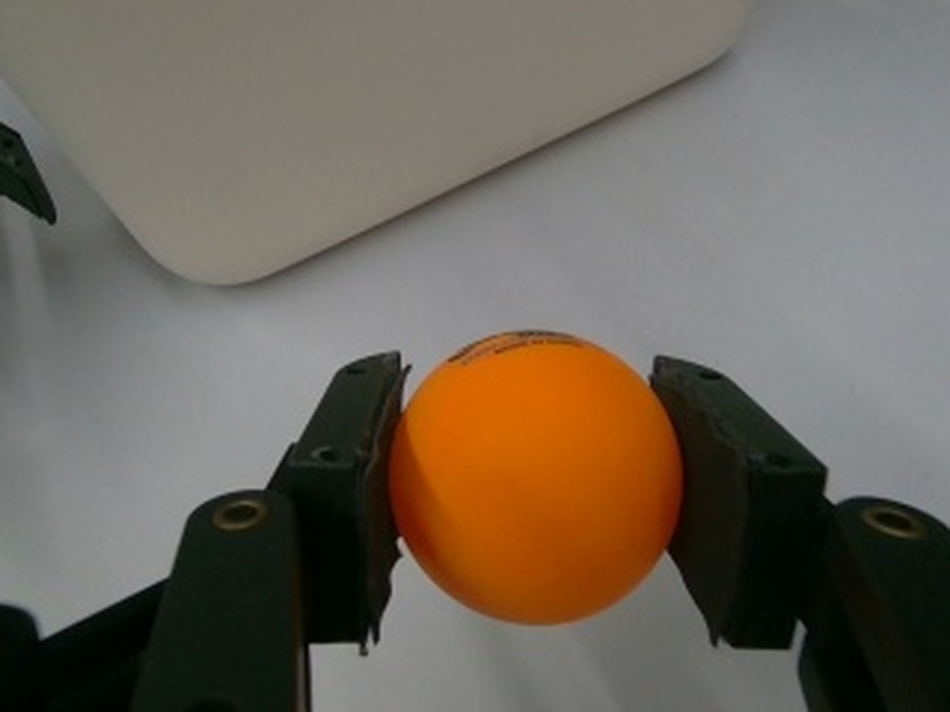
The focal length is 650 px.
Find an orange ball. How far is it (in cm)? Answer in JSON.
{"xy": [535, 461], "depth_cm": 6.5}
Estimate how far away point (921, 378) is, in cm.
17.5
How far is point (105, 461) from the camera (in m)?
0.193
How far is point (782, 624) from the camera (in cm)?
6.9
